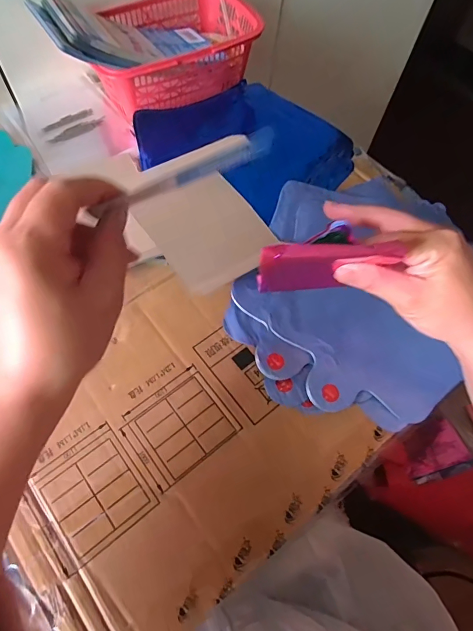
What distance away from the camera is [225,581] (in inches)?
11.82

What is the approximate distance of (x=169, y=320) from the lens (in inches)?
15.11

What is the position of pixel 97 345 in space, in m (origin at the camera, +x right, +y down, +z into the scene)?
(-0.075, 0.016, 0.213)

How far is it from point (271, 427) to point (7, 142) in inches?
17.83

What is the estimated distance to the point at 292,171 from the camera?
53.2cm

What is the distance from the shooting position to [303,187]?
45.8 cm

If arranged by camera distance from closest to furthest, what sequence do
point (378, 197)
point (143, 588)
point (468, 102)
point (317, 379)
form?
point (143, 588) < point (317, 379) < point (378, 197) < point (468, 102)

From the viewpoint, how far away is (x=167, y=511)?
315 millimetres

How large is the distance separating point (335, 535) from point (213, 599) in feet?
0.788

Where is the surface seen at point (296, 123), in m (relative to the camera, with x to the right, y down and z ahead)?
(0.078, -0.248, 0.526)

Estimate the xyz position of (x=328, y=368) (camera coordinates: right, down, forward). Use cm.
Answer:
(8.2, 4.8, 36.5)

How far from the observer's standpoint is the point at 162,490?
32.2 centimetres

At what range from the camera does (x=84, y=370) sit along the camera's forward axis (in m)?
0.212

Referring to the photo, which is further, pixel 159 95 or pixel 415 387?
pixel 159 95

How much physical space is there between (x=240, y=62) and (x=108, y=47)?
0.180 metres

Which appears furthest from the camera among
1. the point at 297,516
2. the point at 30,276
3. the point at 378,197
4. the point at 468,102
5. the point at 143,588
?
the point at 468,102

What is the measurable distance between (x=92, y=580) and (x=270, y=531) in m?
0.138

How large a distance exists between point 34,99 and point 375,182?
46.8 centimetres

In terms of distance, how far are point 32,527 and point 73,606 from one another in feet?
0.208

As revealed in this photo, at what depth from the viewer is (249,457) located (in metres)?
0.339

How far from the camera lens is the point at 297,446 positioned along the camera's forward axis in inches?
13.57

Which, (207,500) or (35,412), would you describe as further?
(207,500)

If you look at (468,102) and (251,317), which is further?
(468,102)
